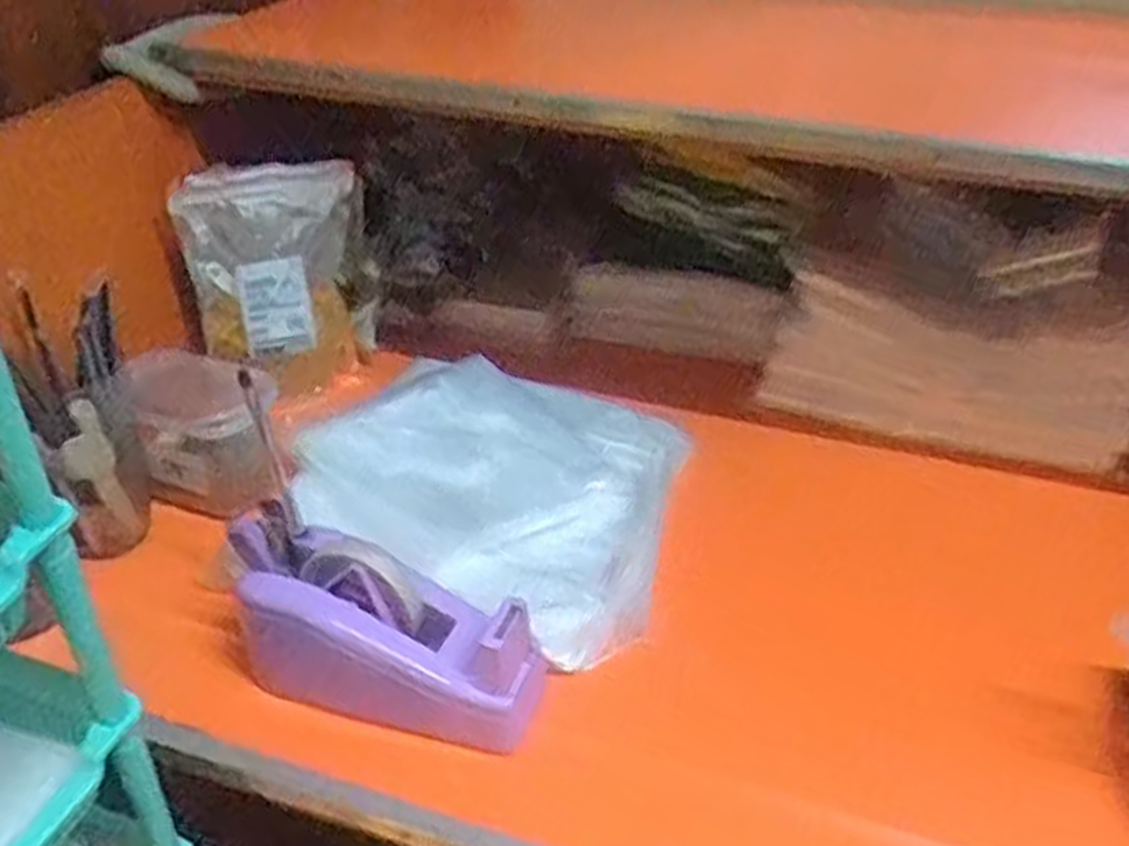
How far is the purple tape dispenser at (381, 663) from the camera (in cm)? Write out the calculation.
Edge pixels: (227, 542), (546, 676)
True span ≈ 22.8 cm
Apparent span = √((546 - 227)² + (676 - 542)²) = 346 px
Focal length ≈ 1030 px
Distance from the camera = focal length × true span / apparent span = 1030 × 22.8 / 346 = 67.9 cm
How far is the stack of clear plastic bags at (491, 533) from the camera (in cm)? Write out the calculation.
Edge pixels: (295, 442), (656, 566)
True span ≈ 31.7 cm
Apparent span = √((656 - 295)² + (566 - 442)²) = 382 px
Distance from the camera = focal length × true span / apparent span = 1030 × 31.7 / 382 = 85.5 cm
